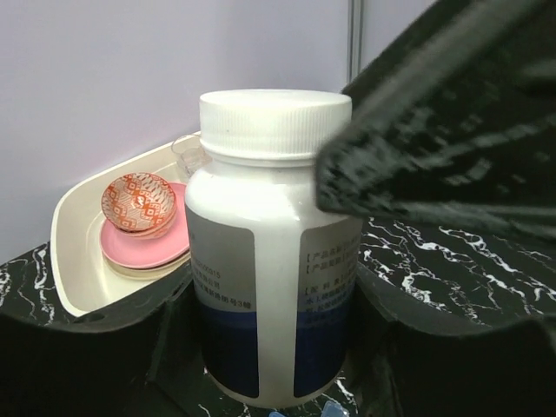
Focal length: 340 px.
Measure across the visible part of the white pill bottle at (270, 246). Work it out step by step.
Real span: about 4.4 cm
Edge pixels: (192, 254), (358, 239)
Span in pixels = sqrt((358 - 192)^2 + (254 - 239)^2) = 167 px
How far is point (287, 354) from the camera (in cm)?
9.0
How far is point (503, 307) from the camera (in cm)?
47.9
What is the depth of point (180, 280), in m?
0.10
